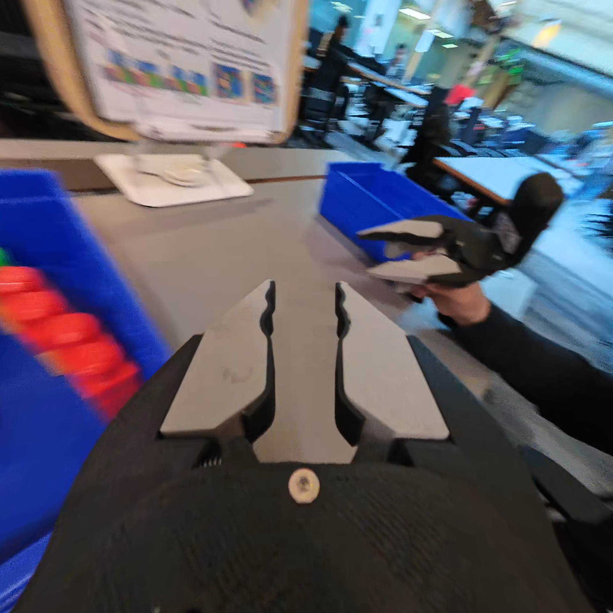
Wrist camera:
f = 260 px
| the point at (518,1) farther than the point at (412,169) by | 267.4 cm |
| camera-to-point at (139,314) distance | 17.7 cm |
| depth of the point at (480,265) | 28.6 cm |
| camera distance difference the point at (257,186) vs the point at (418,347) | 48.1 cm |
